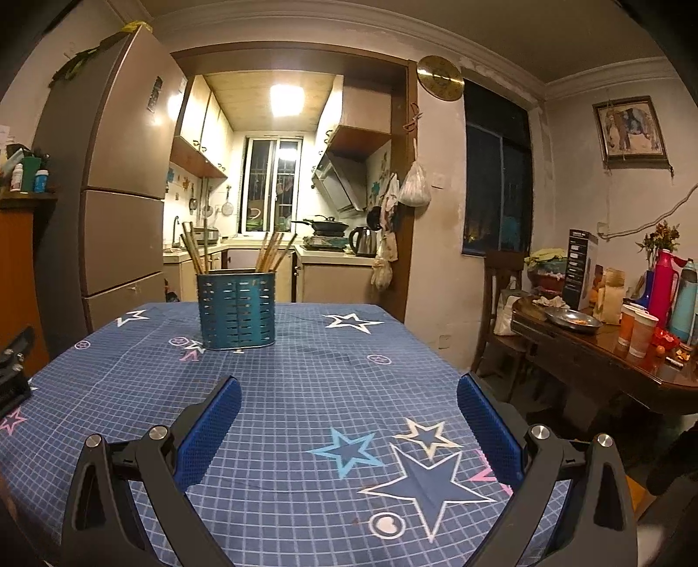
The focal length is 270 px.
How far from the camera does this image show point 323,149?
6.843 feet

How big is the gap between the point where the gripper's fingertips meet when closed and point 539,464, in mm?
96

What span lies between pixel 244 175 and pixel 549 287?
11.833 feet

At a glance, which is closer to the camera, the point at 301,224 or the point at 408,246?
the point at 408,246

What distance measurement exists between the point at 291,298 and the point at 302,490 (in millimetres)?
2955

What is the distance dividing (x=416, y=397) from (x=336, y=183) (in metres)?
2.370

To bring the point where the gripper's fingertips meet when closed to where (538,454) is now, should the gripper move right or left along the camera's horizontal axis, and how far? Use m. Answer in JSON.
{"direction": "right", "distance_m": 0.051}

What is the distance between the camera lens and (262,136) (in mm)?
3024

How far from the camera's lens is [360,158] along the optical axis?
216.7 cm

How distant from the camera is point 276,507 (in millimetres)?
165

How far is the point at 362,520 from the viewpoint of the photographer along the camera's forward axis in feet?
0.523

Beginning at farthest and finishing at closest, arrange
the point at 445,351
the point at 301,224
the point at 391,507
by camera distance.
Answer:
the point at 301,224 > the point at 445,351 > the point at 391,507

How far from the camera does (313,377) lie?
390mm

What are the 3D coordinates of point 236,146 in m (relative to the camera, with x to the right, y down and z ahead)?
(-1.478, -1.986, 2.920)

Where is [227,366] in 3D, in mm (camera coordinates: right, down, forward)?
(-198, 112, 397)

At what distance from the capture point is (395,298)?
1603mm

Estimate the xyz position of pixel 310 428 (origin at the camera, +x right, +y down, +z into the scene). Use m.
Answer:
(-0.043, 0.148, 0.275)

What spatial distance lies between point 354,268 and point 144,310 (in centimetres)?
127.3

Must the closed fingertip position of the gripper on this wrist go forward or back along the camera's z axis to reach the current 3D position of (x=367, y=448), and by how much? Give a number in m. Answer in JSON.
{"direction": "forward", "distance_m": 0.118}

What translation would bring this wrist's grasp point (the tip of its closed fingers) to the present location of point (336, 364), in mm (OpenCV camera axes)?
(-21, 75, 307)

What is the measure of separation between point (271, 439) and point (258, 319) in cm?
26.3

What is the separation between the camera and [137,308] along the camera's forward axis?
2.092 ft

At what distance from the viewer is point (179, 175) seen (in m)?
2.223

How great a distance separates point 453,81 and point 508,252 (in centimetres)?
125.2

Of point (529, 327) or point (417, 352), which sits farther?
point (529, 327)

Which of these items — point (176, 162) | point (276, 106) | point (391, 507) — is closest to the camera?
point (391, 507)
